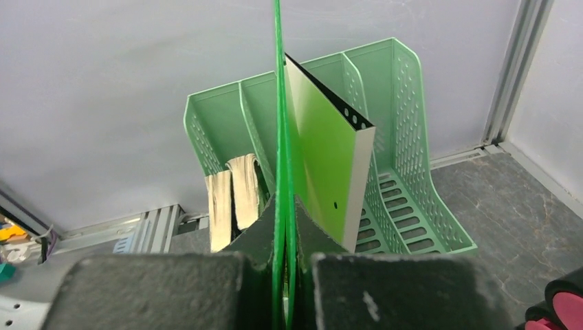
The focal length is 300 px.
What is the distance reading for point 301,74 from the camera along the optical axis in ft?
1.095

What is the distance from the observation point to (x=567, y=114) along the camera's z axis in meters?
0.482

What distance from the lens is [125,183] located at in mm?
622

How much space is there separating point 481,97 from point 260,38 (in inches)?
17.87

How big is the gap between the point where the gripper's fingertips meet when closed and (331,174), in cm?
17.4

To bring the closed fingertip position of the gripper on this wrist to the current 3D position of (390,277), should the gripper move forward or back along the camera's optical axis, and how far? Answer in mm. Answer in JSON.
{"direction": "back", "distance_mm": 117}

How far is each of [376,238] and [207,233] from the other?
0.328 metres

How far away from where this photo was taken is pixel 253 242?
0.086 m

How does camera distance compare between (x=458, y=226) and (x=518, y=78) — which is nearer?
(x=458, y=226)

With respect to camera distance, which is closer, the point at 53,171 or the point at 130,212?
the point at 53,171

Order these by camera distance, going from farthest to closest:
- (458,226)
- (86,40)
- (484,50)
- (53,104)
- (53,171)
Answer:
(53,171) → (484,50) → (53,104) → (86,40) → (458,226)

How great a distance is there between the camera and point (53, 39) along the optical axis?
42.9 cm

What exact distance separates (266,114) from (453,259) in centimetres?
46.0

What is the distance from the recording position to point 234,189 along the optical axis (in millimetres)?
389

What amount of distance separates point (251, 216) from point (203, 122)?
201mm

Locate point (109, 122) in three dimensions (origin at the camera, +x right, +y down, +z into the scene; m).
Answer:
(-0.322, -0.077, 0.526)

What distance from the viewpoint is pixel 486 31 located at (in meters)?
0.503

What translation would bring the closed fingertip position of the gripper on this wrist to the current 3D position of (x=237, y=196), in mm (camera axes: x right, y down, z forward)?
(-64, 21, 221)

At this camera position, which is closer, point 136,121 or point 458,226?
point 458,226

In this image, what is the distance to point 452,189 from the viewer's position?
55.1 centimetres

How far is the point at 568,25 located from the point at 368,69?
301mm

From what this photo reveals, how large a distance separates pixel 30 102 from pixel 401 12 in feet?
2.034

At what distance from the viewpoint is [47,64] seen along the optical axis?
1.479 ft

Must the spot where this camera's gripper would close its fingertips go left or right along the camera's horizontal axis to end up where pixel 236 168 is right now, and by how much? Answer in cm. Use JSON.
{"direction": "left", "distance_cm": 7.3}

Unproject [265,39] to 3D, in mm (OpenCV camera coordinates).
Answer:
(-38, -199, 467)

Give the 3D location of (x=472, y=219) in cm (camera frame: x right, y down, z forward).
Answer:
(30.9, 9.1, 49.9)

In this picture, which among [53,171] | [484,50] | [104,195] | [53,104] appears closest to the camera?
[53,104]
